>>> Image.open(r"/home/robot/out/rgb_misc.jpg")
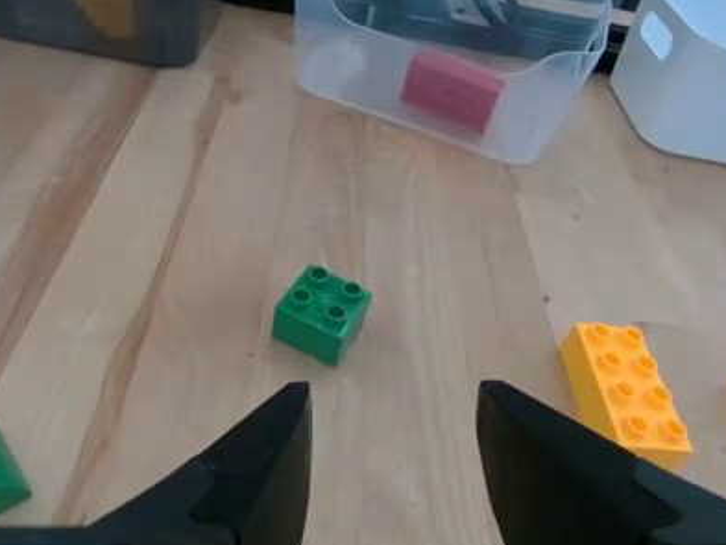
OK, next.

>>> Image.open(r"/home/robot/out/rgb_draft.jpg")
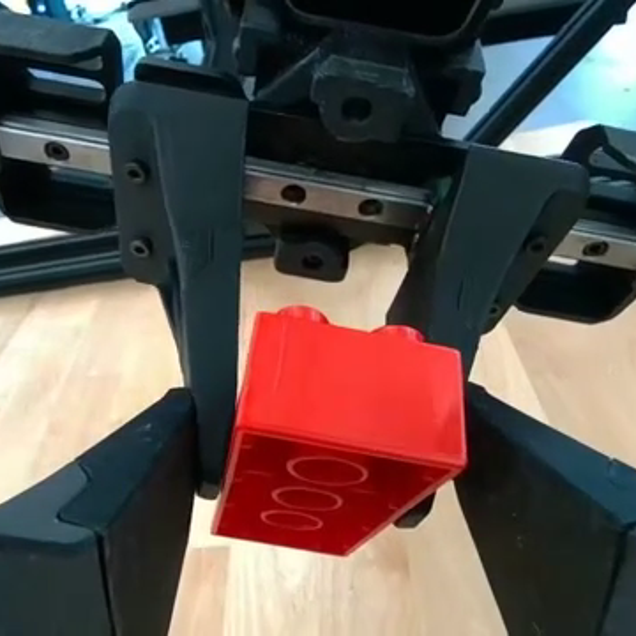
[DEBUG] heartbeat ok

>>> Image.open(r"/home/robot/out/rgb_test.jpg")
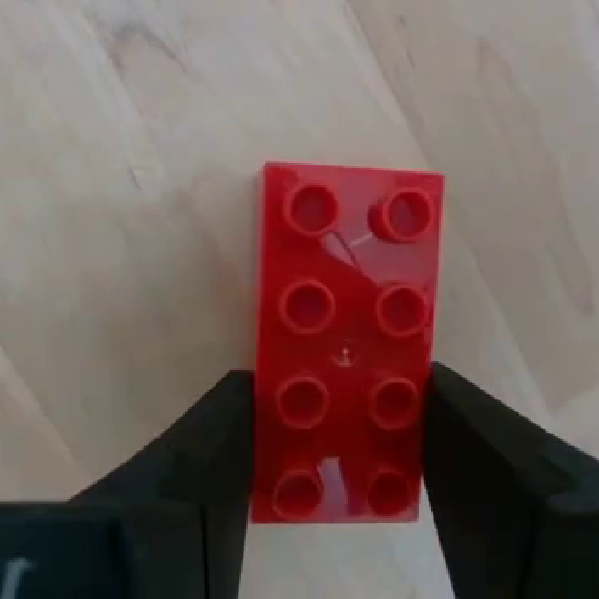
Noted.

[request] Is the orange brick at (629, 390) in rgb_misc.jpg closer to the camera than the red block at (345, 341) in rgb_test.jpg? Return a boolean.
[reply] False
